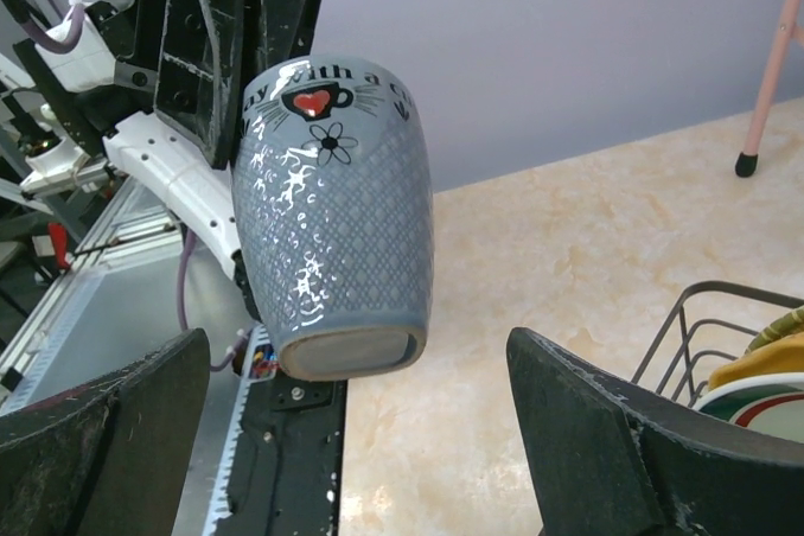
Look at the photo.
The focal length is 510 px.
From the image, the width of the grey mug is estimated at 6 centimeters.
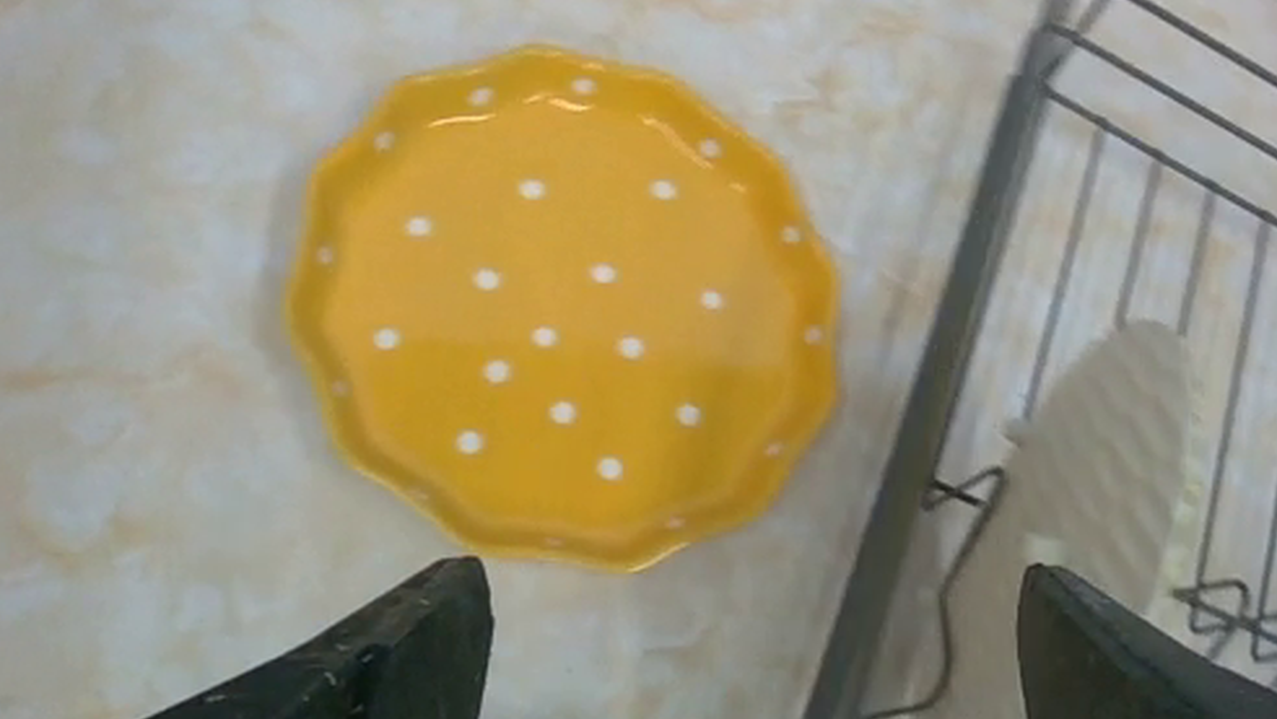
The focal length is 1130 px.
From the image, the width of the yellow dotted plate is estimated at 19 centimeters.
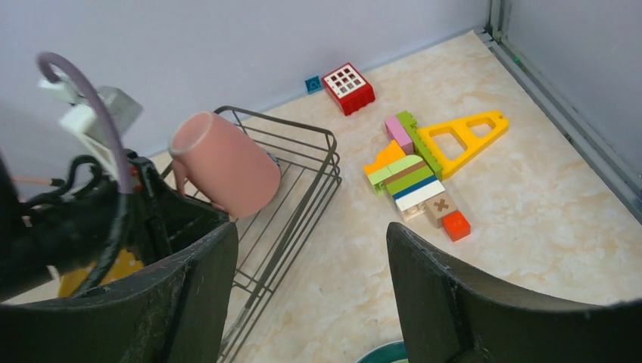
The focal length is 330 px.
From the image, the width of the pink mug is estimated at 7 centimeters.
